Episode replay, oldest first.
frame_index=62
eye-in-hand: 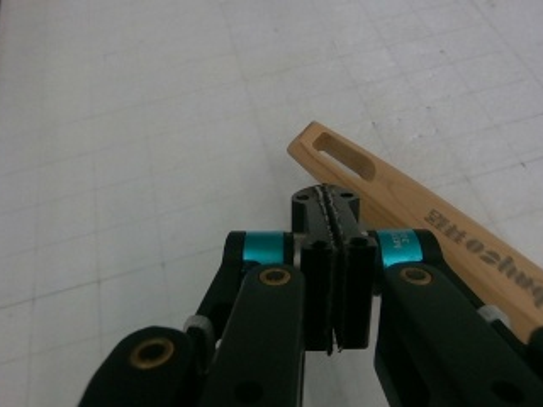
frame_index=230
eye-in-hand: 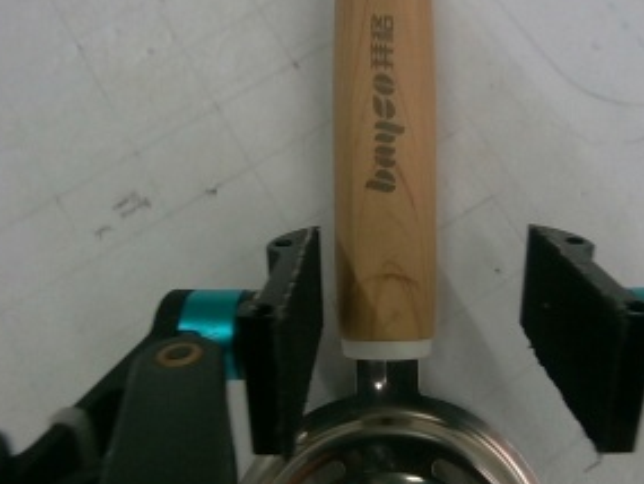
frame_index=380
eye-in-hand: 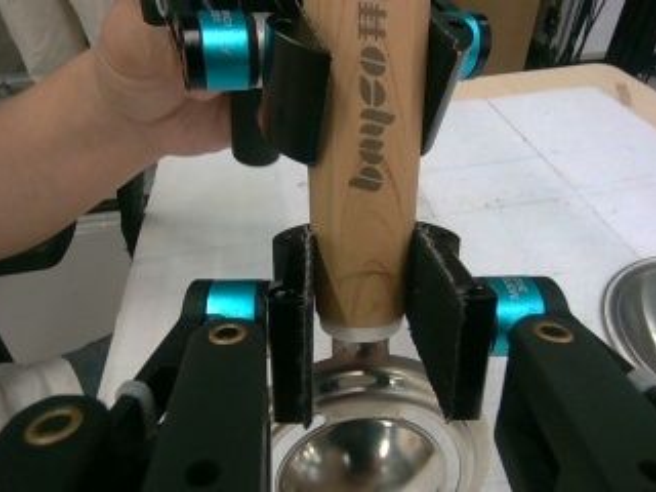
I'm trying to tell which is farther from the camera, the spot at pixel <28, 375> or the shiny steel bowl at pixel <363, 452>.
The spot at pixel <28, 375>.

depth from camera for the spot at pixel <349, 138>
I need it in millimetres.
Approximately 74 mm.

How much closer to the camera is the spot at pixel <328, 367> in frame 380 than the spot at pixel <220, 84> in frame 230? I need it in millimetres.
36 mm.

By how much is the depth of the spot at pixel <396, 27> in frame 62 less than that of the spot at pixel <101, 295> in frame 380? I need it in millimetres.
1001 mm.

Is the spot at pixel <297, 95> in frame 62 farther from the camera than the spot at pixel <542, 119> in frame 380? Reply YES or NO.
NO.

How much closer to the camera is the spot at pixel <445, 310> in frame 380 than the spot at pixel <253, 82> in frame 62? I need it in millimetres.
94 mm.

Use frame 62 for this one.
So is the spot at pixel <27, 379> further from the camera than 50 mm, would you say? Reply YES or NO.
YES.

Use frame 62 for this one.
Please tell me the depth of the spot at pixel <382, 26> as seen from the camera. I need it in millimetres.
Approximately 182 mm.

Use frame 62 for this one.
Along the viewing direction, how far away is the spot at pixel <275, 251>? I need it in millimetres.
Approximately 81 mm.

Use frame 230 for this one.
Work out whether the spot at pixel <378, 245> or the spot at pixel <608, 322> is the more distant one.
The spot at pixel <378, 245>.

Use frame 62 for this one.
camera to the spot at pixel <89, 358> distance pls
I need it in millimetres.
Approximately 120 mm.

